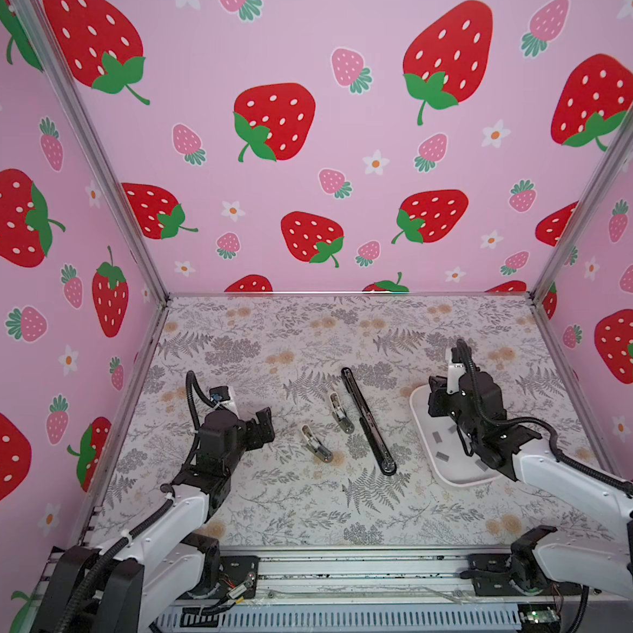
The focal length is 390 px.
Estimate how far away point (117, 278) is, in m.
1.033
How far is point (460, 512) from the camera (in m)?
0.835
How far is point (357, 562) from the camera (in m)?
0.784
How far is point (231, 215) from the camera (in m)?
1.068
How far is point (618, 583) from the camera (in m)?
0.503
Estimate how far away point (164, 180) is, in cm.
97.9
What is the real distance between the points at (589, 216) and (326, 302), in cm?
74.2
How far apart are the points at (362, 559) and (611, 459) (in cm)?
65.5
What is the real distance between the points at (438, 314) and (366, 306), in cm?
21.8
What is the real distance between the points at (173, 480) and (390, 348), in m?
0.666
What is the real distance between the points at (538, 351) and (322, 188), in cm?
74.1
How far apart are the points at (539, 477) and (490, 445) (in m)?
0.086
